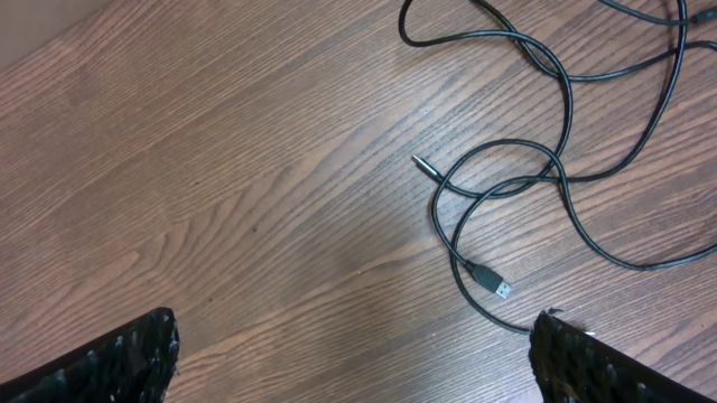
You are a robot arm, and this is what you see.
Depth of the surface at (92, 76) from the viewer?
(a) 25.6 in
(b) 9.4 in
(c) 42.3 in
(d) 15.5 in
(d)
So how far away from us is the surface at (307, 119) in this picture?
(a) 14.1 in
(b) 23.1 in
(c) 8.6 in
(a)
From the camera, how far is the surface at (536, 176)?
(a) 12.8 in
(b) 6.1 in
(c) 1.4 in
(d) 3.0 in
(a)
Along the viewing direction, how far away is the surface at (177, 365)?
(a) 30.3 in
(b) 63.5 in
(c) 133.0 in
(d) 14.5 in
(d)
